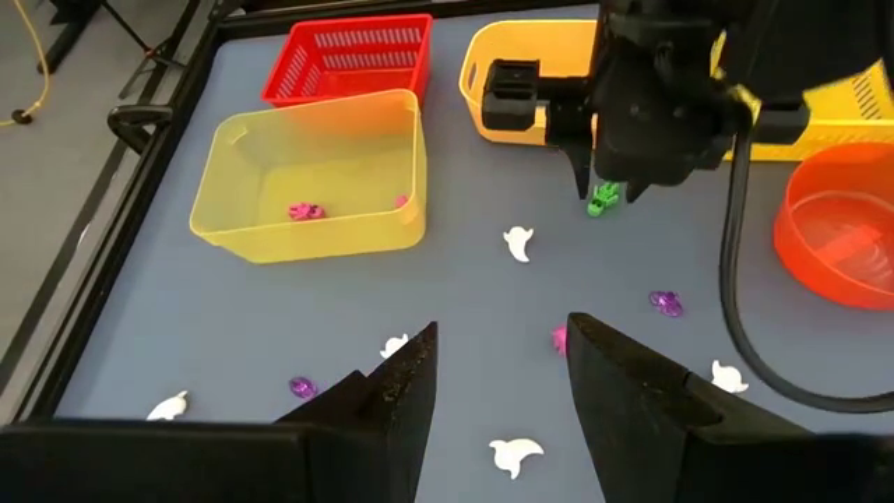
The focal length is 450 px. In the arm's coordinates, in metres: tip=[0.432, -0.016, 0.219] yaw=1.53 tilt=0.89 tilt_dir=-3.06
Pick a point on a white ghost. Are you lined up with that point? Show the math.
White ghost: at (520, 243)
Spot straight below the gripper: (515, 453)
Offset right in the picture: about 0.014 m
Offset up in the picture: about 0.154 m
Picture right, in the arm's axes = (cos(yaw), sin(yaw)) = (cos(1.53), sin(1.53)) = (0.041, 0.999)
Picture up, in the arm's axes = (-sin(yaw), cos(yaw)) = (-0.999, 0.041)
Move = offset right * picture right + offset up * picture up = 0.014 * (0.041, 0.999) + 0.154 * (-0.999, 0.041) = (-0.153, 0.020) m
Target = tip + move = (0.432, -0.016) + (-0.153, 0.020) = (0.279, 0.004) m
Distance to move = sqrt((-0.153)^2 + 0.020^2) = 0.154 m
Lined up (within 0.02 m)? 0.154 >= 0.02, so no
